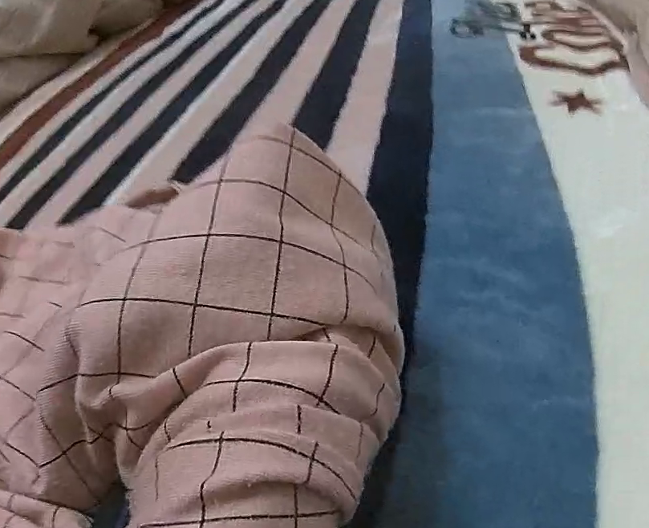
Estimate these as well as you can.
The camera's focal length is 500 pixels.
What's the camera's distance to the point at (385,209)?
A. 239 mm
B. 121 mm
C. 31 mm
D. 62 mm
A.
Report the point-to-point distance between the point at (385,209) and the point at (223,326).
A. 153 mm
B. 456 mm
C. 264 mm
A.
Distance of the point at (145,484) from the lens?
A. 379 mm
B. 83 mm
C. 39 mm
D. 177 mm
B.
